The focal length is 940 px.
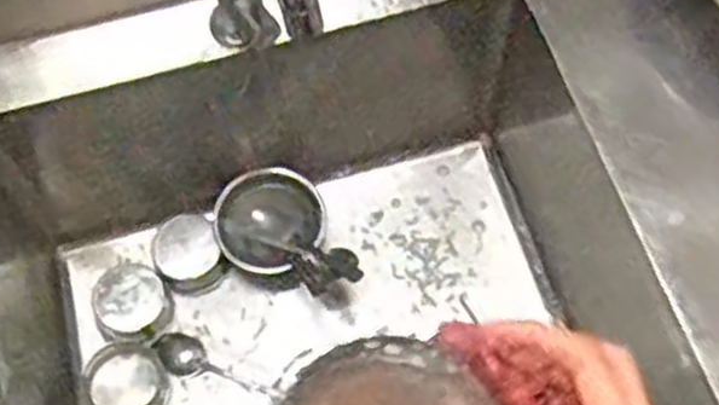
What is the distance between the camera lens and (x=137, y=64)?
838 mm

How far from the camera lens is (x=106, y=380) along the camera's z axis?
0.966 m

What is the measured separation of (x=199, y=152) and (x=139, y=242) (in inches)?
4.82

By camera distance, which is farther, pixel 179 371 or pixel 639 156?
pixel 179 371

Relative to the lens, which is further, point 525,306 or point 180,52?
point 525,306

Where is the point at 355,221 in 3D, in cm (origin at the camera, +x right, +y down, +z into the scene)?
(-0.4, 2.1, 104.9)

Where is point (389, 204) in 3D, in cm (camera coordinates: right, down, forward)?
(3.4, 0.3, 106.4)

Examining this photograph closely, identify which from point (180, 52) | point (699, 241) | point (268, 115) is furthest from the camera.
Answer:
point (268, 115)

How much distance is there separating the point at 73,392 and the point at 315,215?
1.005ft

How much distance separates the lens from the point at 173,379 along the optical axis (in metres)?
0.980

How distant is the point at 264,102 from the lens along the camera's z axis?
1.071m

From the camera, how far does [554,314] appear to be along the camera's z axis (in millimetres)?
1005

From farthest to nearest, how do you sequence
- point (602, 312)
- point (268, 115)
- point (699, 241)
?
1. point (268, 115)
2. point (602, 312)
3. point (699, 241)

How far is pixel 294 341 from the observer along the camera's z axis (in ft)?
3.264

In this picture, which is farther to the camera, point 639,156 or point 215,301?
point 215,301

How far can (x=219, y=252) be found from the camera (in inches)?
38.97

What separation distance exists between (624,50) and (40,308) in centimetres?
60.2

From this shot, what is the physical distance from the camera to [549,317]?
1.005 m

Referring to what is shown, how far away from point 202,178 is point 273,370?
248 mm

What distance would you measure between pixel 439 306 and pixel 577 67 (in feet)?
1.062

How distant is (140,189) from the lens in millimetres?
1066

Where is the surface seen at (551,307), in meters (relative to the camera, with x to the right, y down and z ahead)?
(0.202, 0.110, 1.009)

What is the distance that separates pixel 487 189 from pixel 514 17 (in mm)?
244
